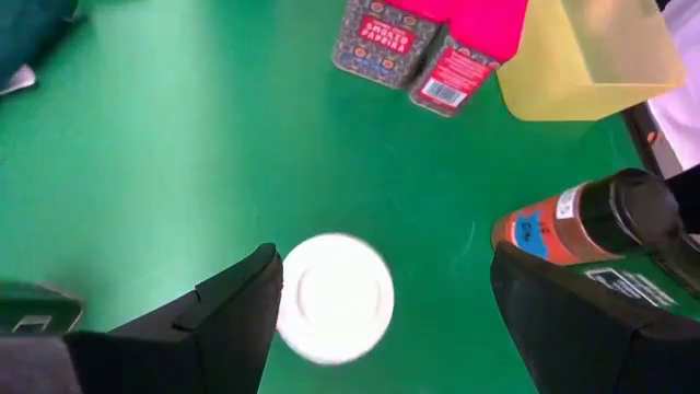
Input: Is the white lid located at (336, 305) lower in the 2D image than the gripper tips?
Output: Yes.
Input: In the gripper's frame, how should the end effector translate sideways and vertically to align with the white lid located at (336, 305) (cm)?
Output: The sideways and vertical offset from the gripper's axis to the white lid located at (336, 305) is 1.6 centimetres to the left and 2.3 centimetres down.
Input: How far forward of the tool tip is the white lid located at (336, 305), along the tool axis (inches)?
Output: 0.4 inches ahead.
